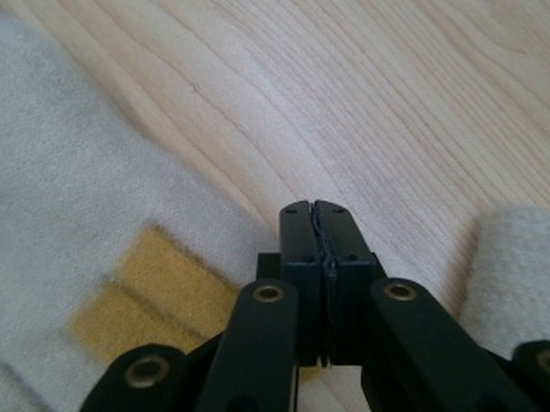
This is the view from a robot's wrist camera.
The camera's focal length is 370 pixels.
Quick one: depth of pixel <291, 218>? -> around 3.7 inches
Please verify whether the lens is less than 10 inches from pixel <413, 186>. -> yes
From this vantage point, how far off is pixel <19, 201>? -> around 4.3 inches
